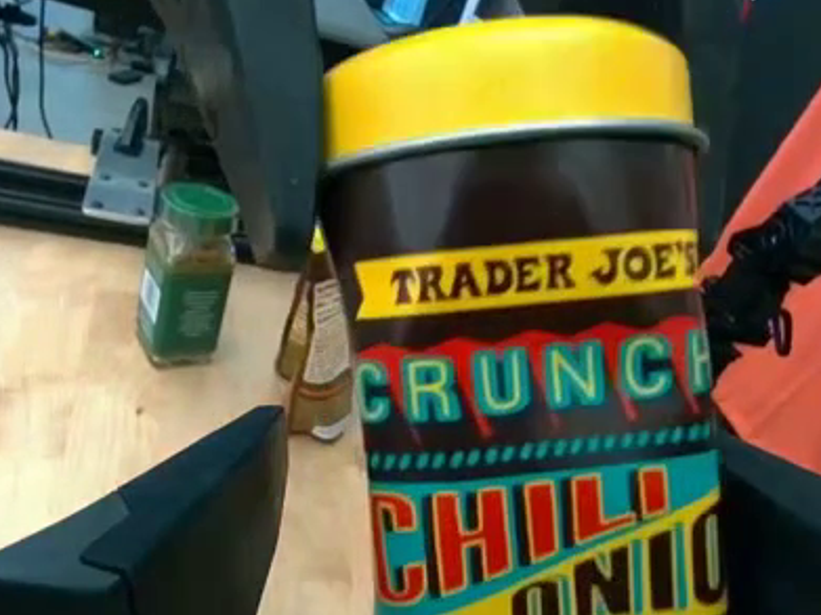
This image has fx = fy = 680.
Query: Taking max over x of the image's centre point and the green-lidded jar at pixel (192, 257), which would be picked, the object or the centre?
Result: The centre
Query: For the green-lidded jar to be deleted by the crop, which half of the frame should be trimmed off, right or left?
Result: Left
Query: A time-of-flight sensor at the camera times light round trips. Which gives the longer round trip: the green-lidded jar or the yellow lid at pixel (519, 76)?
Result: The green-lidded jar
